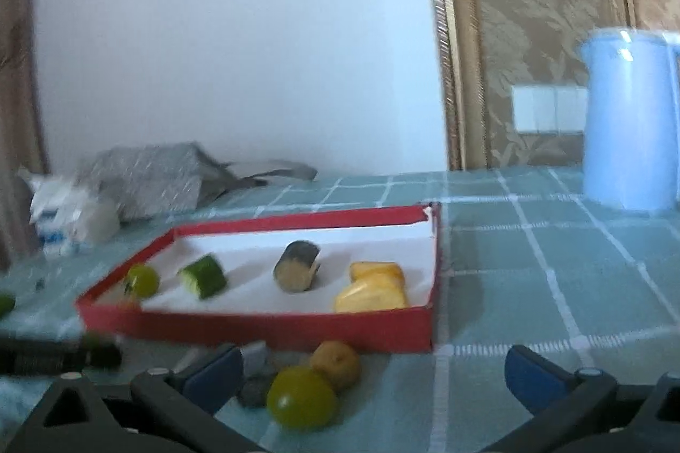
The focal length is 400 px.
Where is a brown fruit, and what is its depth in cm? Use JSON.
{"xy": [336, 365], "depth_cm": 21.4}
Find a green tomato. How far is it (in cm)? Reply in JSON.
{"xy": [302, 398], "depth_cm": 18.9}
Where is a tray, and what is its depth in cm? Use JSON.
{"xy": [278, 325], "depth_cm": 25.0}
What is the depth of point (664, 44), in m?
0.35
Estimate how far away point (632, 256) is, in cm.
32.7
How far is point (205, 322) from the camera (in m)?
0.26
